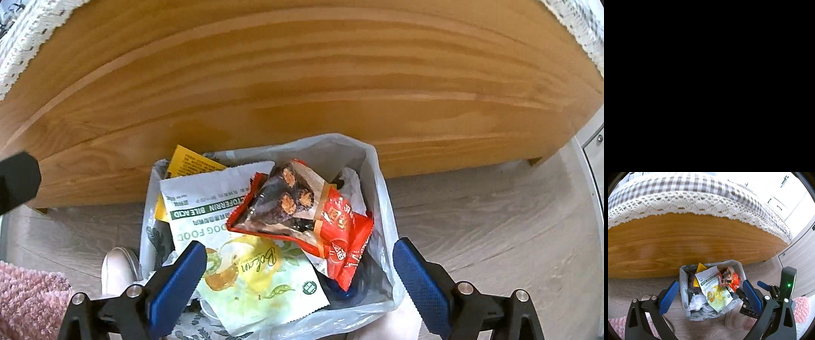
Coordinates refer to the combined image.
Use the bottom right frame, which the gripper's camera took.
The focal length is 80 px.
Input: Say whether pixel (775, 287) sits closer to the lens than pixel (717, 265) does.
Output: yes
Input: Please tell me the depth of the lined bin at (684, 288) as seen from the camera. Use millimetres. Just the number.
Output: 239
Input: What's the 3D distance pixel (715, 298) to the lined bin at (684, 288) in millimetres? Just the number.
Output: 120
Input: What's the camera's distance to pixel (659, 261) in millimetres? Just the number.
Output: 197
Input: Seen from the camera, which is farther off, pixel (715, 298) or pixel (757, 218)?
Output: pixel (715, 298)
Input: I need to know which of pixel (695, 249) and pixel (719, 288) is farther from the camera.
Output: pixel (719, 288)
Input: Pixel (719, 288) to pixel (775, 287), how far in millimetres? Just the number.
Output: 210
Input: Can you measure pixel (695, 249) to pixel (717, 265) in millimetres? Just the number.
Output: 150
